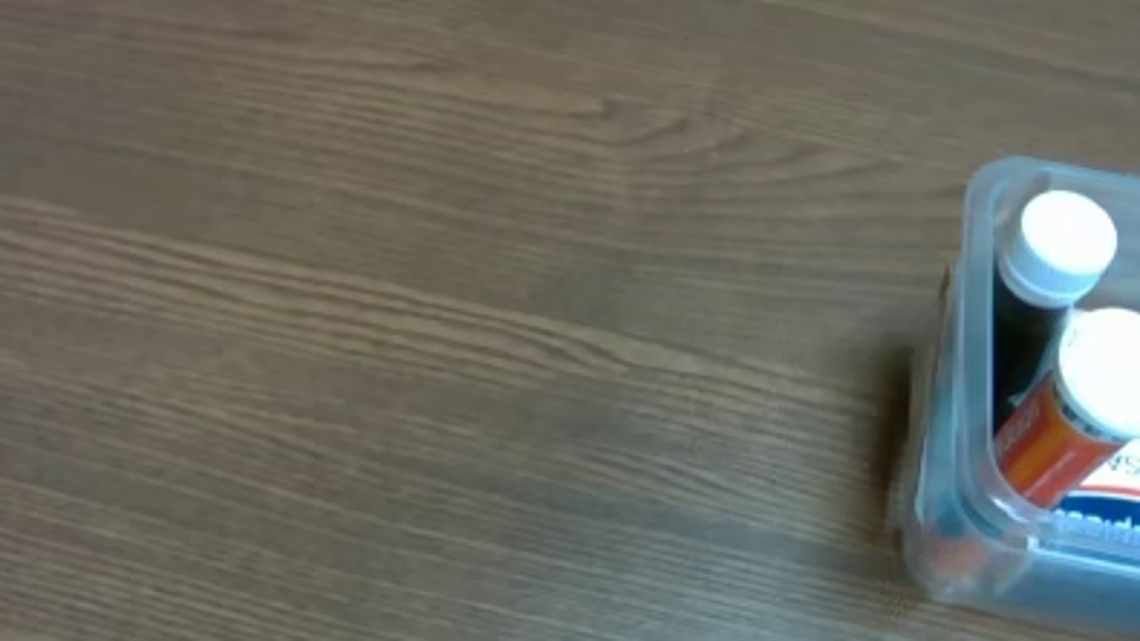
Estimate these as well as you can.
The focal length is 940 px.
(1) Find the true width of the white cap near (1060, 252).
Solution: 0.027 m
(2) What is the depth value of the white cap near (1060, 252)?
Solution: 0.273 m
